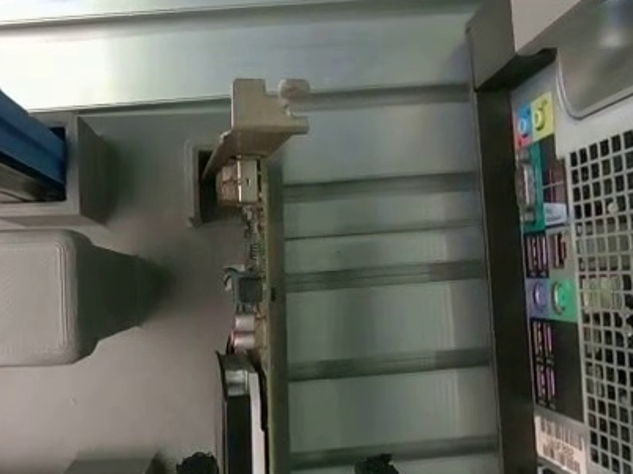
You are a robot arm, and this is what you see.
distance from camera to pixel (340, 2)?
Close to 28.5 cm.
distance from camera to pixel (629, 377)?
Close to 20.2 cm.
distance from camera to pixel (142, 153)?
Close to 26.6 cm.
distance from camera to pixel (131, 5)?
Close to 27.6 cm.
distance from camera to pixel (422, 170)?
Close to 28.4 cm.
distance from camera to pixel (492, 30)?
Close to 25.3 cm.
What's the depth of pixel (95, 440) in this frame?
Approximately 25.3 cm.
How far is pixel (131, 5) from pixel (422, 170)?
Around 14.8 cm, point to point.
